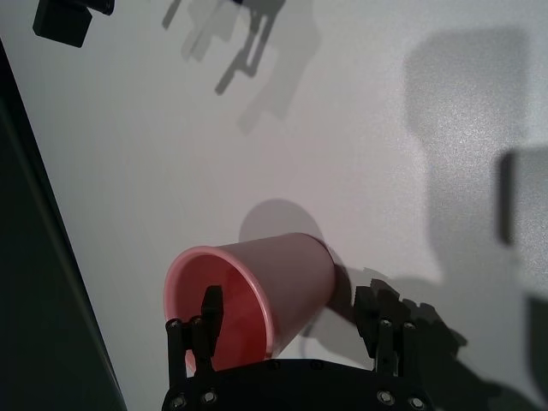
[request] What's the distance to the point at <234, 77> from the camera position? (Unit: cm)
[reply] 23.7
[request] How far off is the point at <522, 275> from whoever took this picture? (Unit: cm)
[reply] 15.2
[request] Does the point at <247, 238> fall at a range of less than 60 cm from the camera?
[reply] Yes.
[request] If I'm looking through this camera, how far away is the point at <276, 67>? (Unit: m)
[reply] 0.216
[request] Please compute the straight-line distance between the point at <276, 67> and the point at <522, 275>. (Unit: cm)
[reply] 17.7
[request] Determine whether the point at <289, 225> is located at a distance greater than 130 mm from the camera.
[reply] Yes.
